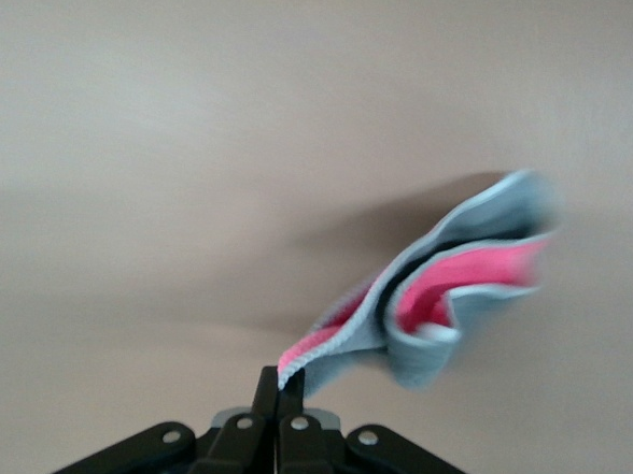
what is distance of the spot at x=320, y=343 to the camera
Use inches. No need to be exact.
7 inches

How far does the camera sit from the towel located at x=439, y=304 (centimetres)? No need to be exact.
21 centimetres

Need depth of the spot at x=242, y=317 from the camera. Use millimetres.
299 millimetres

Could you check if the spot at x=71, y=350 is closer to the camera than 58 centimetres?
Yes

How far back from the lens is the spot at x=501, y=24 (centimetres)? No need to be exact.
26 centimetres

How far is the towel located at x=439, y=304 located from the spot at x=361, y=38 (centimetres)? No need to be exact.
17 centimetres

